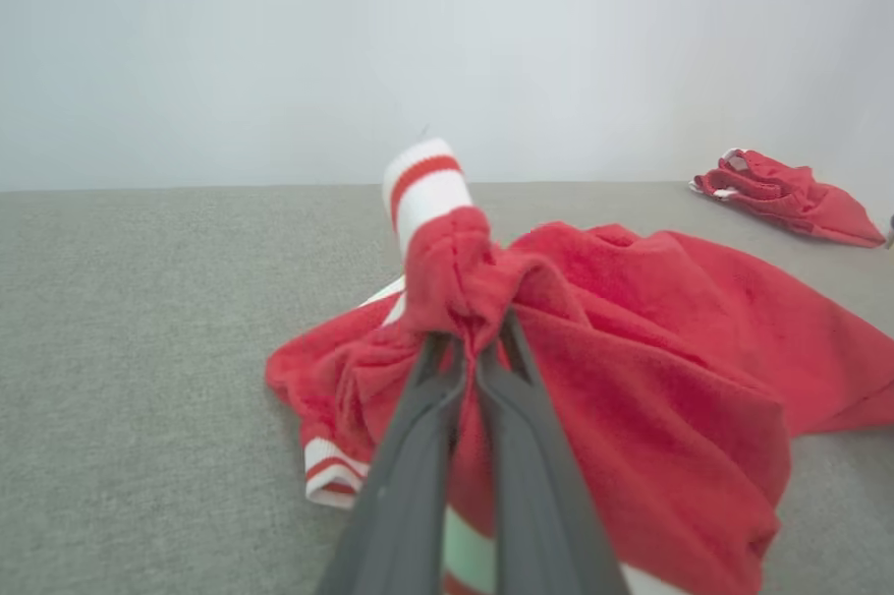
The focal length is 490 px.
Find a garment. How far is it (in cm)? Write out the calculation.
Pixel: (775, 190)
Edges: (718, 165), (878, 231)
Apparent size = √((878 − 718)² + (231 − 165)²) = 173 px
True size ≈ 18.7 cm
Distance from the camera = focal length × true size ÷ apparent size = 490 × 18.7 ÷ 173 = 53.0 cm
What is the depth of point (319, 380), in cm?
20.0
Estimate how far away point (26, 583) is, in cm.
14.0
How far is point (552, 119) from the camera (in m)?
0.649
